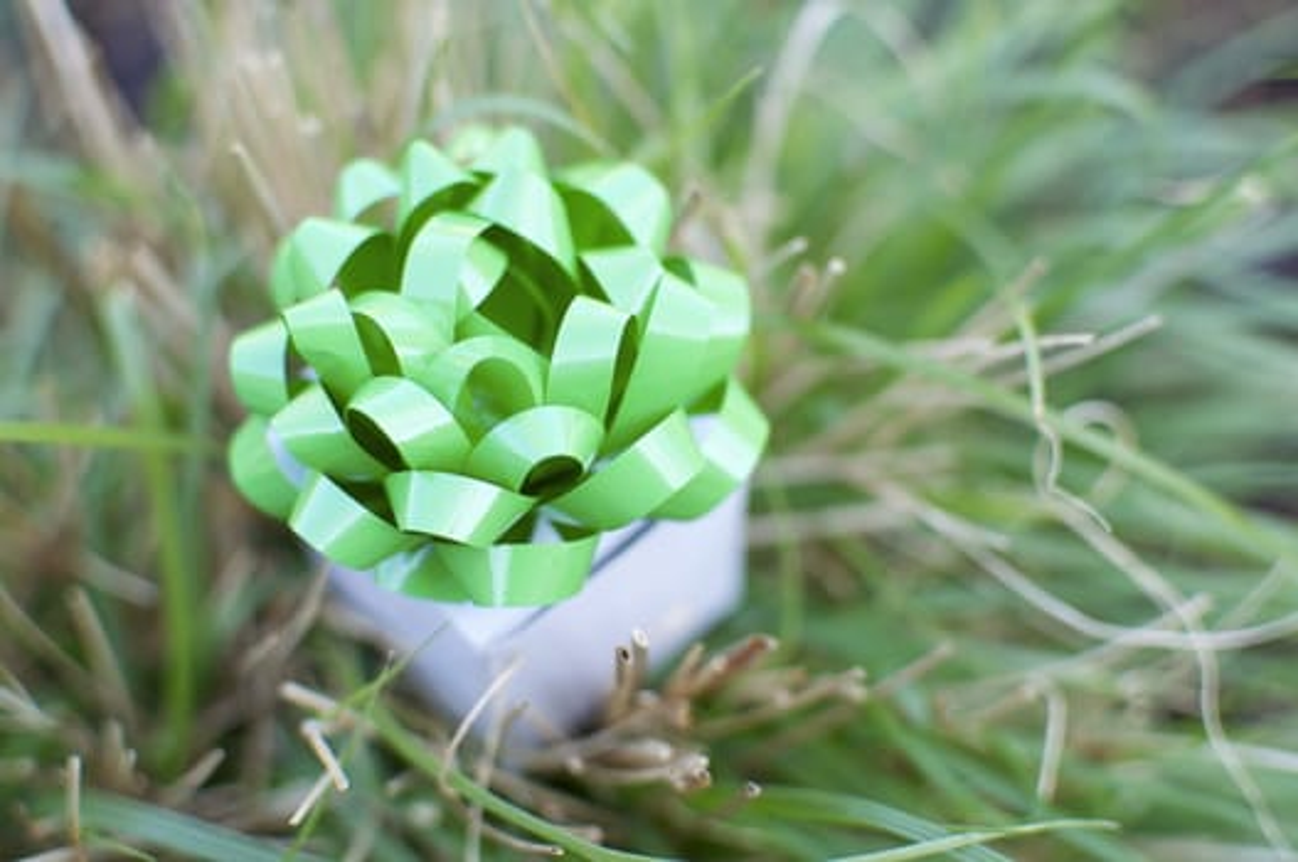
<question>Planning a pinch grasp: is the gift box seen at <506, 419> narrower than the 20 cm finger gap? Answer yes or no.</question>
<answer>yes</answer>
<question>Estimate the distance that separates the white gift box seen at <567, 631> and the gift box seen at <506, 419>. [centimeters] A rough figure will do. Number only.</question>
<answer>5</answer>
